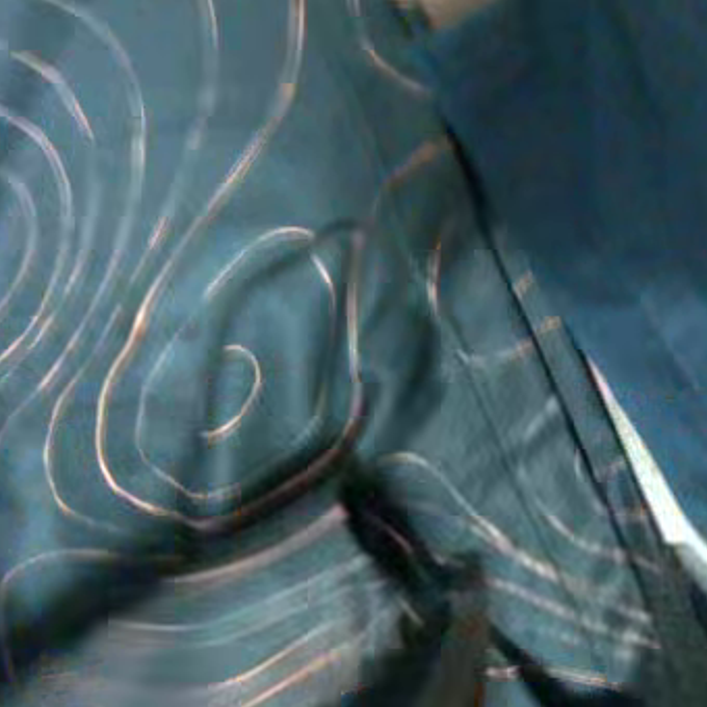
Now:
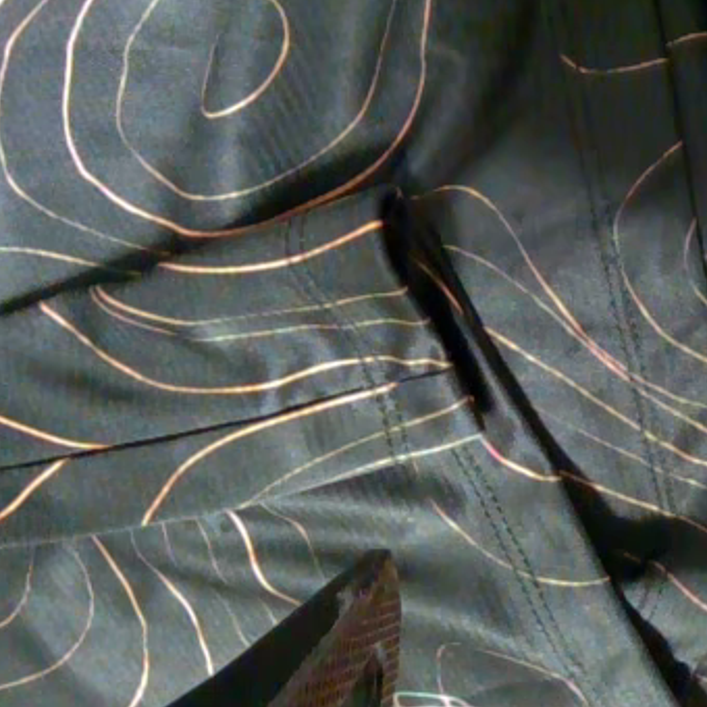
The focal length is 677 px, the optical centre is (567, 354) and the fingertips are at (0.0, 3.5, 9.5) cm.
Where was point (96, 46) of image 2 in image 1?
[119, 397]
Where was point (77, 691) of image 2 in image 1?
out of view
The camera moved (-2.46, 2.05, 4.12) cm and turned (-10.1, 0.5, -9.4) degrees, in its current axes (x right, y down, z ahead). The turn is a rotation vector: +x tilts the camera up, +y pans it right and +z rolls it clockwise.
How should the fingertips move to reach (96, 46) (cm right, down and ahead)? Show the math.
Same point in image 1: (119, 397)
Lens distortion: small
Without the rotation = (119, 397) rotated by (10.1, -0.5, 9.4) degrees = (113, 202)
Disparity in y = 202 − 46 = 156 px
Pixels from centre = 202 − 354 = -152 px
Depth = (focal length × move down − pixels from centre × move ahead) ÷ disparity = (677 × 2.05 − (-152) × 4.12) ÷ 156 = (1387.85 − (-626.24)) ÷ 156 = 2014.09 ÷ 156 = 12.9 cm
Right of the camera ≈ -9.1 cm
Down from the camera ≈ -6.0 cm
Offset = (right, down, depth) − fingertips = (-9.1, -6.0, 12.9) − (0.0, 3.5, 9.5) = (-9.1, -9.5, 3.4) cm
Between the fingers? no
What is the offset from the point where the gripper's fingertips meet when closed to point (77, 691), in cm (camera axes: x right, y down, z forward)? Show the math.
Same point in image 1: out of view, so can't triangulate
Estimated depth ≈ 16.8 cm
Right of the camera ≈ -12.3 cm
Down from the camera ≈ 8.5 cm
Offset = (right, down, depth) − fingertips = (-12.3, 8.5, 16.8) − (0.0, 3.5, 9.5) = (-12.3, 5.0, 7.3) cm
Between the fingers? no
